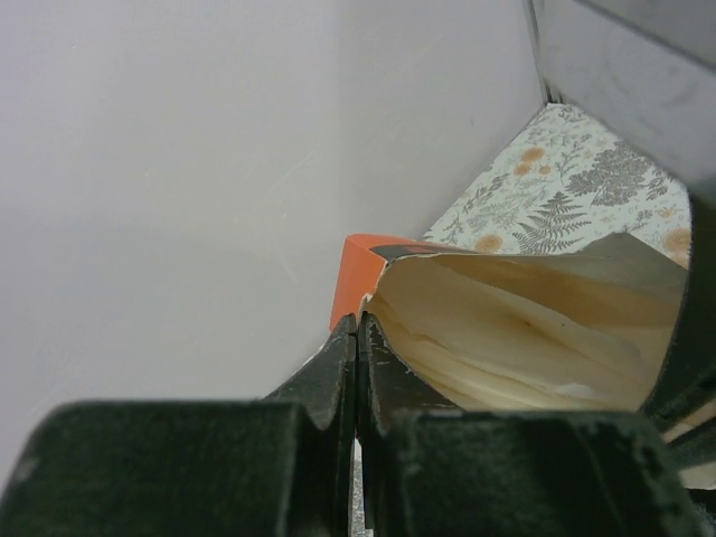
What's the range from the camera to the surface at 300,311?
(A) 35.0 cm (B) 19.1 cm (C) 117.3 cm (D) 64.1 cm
(D) 64.1 cm
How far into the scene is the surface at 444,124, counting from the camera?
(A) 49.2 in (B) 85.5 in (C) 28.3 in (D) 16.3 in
(C) 28.3 in
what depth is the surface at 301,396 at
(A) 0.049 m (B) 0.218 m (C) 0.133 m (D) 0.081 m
(D) 0.081 m
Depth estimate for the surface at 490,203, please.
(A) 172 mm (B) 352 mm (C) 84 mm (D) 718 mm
(D) 718 mm
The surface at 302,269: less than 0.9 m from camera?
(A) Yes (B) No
(A) Yes
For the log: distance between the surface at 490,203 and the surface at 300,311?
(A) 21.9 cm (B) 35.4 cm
(B) 35.4 cm
